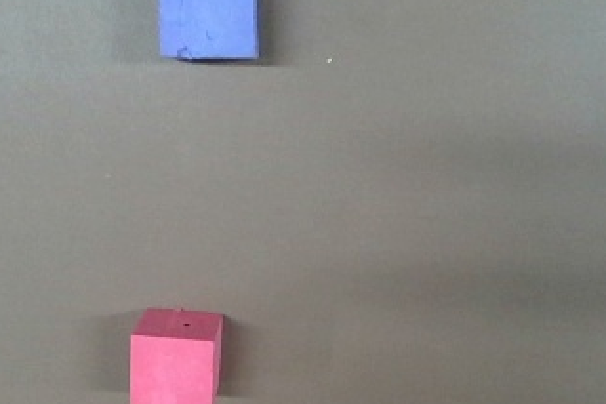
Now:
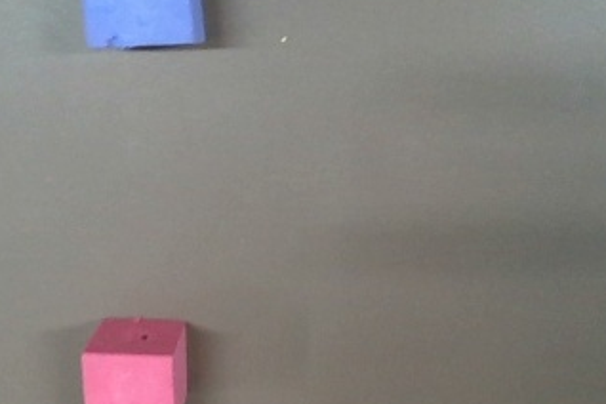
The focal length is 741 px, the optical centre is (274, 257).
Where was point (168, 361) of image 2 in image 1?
[210, 346]
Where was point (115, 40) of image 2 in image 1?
[185, 51]
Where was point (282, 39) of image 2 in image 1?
[328, 60]
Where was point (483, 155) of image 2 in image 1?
[502, 173]
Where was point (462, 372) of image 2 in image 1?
[475, 374]
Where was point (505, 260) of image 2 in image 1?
[519, 270]
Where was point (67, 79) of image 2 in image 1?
[131, 85]
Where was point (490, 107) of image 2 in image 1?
[511, 130]
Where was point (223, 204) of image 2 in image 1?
[265, 207]
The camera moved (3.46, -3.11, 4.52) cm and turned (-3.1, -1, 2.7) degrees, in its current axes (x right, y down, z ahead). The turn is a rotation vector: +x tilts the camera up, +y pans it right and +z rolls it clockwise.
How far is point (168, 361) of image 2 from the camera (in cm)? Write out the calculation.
In image 1: (210, 346)
Lens distortion: small
With the camera's turn undone = (210, 346) rotated by (3.1, 1, -2.7) degrees = (227, 308)
Shift in x = 227 - 168 = 59 px
Pixels from centre = 227 - 274 = -47 px
Depth = (focal length * move right - pixels from centre * move ahead) / shift = (741 * 3.46 - (-47) * 4.52) / 59 = (2563.86 - (-212.44)) / 59 = 2776.3 / 59 = 47.1 cm
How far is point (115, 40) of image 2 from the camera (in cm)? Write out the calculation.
In image 1: (185, 51)
Lens distortion: small
With the camera's turn undone = (185, 51) rotated by (3.1, 1, -2.7) degrees = (186, 12)
Shift in x = 186 - 115 = 71 px
Pixels from centre = 186 - 274 = -88 px
Depth = (focal length * move right - pixels from centre * move ahead) / shift = (741 * 3.46 - (-88) * 4.52) / 71 = (2563.86 - (-397.76)) / 71 = 2961.62 / 71 = 41.7 cm
